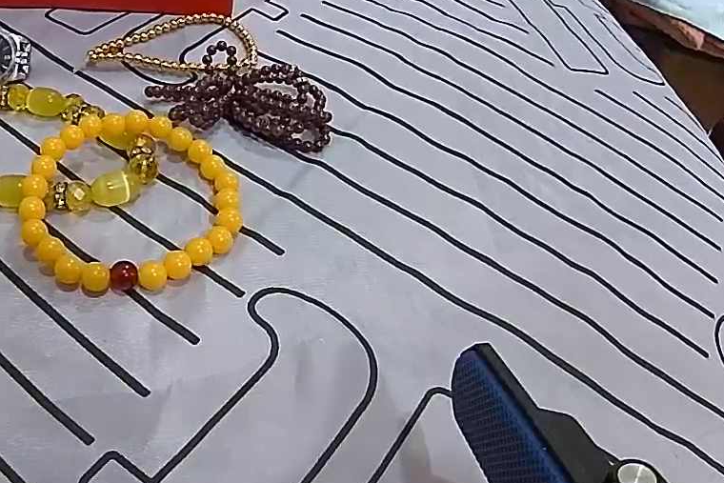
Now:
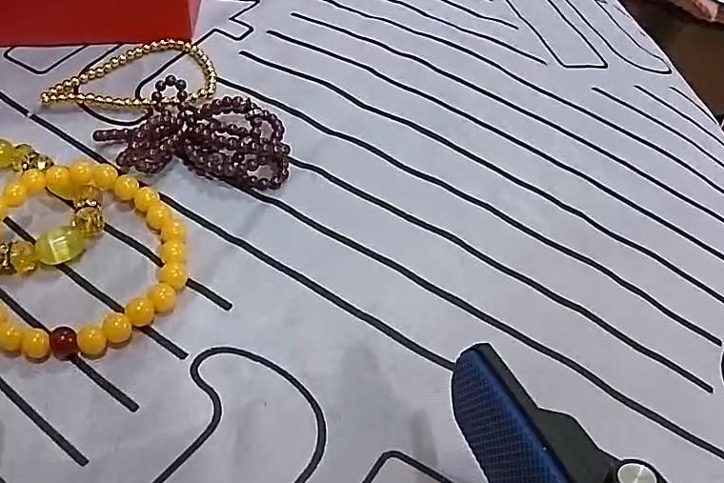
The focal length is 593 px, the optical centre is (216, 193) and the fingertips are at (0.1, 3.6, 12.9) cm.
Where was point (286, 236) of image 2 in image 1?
[330, 194]
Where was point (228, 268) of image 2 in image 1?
[278, 218]
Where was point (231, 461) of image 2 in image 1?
[293, 393]
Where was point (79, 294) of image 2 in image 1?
[134, 235]
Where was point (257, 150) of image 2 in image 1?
[303, 114]
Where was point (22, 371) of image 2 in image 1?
[79, 304]
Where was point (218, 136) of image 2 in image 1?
[264, 100]
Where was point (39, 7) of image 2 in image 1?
out of view
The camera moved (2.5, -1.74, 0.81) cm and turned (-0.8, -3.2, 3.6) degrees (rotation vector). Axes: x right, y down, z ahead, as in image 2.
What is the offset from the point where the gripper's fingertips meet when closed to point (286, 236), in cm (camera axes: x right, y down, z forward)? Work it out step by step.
In image 1: (330, 194)
Lens distortion: small
With the camera's turn undone = (330, 194) rotated by (0.8, 3.2, -3.6) degrees = (364, 177)
Disparity in x = 364 - 286 = 78 px
Pixels from centre = 364 - 216 = 148 px
Depth = (focal length * move right - pixels from centre * move ahead) / disparity = (593 * 2.5 - 148 * 0.81) / 78 = (1482.5 - 119.88) / 78 = 1362.62 / 78 = 17.5 cm
Right of the camera = (x - centre x) * depth / focal length = (286 - 216) * 17.5 / 593 = 2.1 cm
Down from the camera = (y - centre y) * depth / focal length = (236 - 193) * 17.5 / 593 = 1.3 cm
Offset = (right, down, depth) - fingertips = (2.1, 1.3, 17.5) - (0.1, 3.6, 12.9) = (2.0, -2.3, 4.6) cm
If I closed now, would that point be between the fingertips? no
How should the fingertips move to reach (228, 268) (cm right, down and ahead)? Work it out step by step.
In image 1: (278, 218)
Lens distortion: small
With the camera's turn undone = (278, 218) rotated by (0.8, 3.2, -3.6) degrees = (313, 205)
Disparity in x = 313 - 228 = 85 px
Pixels from centre = 313 - 216 = 97 px
Depth = (focal length * move right - pixels from centre * move ahead) / disparity = (593 * 2.5 - 97 * 0.81) / 85 = (1482.5 - 78.57) / 85 = 1403.93 / 85 = 16.5 cm
Right of the camera = (x - centre x) * depth / focal length = (228 - 216) * 16.5 / 593 = 0.3 cm
Down from the camera = (y - centre y) * depth / focal length = (268 - 193) * 16.5 / 593 = 2.1 cm
Offset = (right, down, depth) - fingertips = (0.3, 2.1, 16.5) - (0.1, 3.6, 12.9) = (0.2, -1.5, 3.6) cm
If I closed now, would that point be between the fingertips? no
